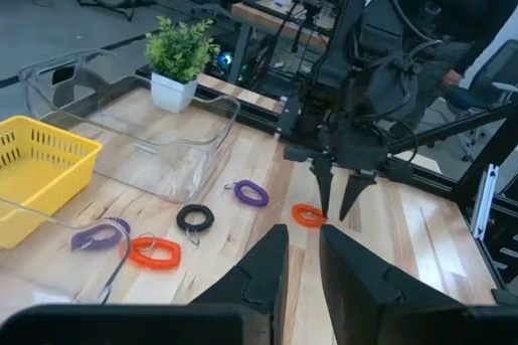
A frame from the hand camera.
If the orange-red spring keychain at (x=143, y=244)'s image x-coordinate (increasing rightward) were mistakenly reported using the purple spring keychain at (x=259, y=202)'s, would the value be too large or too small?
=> Too large
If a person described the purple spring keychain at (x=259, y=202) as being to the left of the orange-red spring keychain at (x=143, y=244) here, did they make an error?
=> Yes
